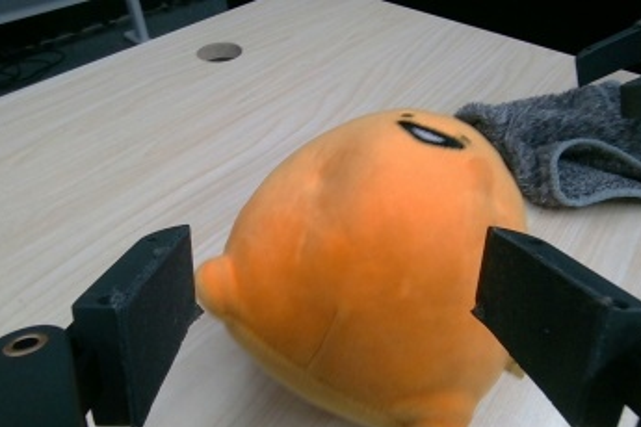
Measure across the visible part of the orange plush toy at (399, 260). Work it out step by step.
True size ~ 12.0 cm
Endpoints: (301, 394), (487, 141)
Apparent size = sqrt((487 - 301)**2 + (394 - 141)**2) = 314 px
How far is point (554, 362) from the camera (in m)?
0.07
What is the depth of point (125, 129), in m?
0.34
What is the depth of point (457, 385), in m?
0.13
